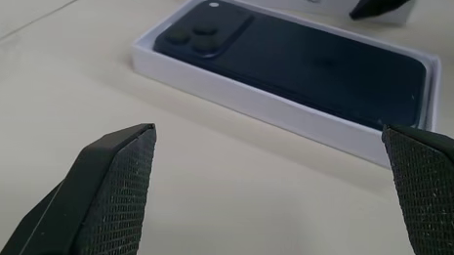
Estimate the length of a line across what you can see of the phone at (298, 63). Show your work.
True size ≈ 15.5 cm
Edges: (172, 25), (423, 101)
Size in pixels = √((423 - 172)² + (101 - 25)²) = 262 px
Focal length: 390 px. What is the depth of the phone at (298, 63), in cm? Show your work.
Distance from the camera = focal length × true size / size in pixels = 390 × 15.5 / 262 = 23.1 cm
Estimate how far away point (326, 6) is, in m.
0.314
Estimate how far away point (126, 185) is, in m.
0.079
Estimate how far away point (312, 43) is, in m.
0.245
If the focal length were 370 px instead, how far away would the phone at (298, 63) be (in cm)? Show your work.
Distance from the camera = focal length × true size / size in pixels = 370 × 15.5 / 262 = 21.9 cm
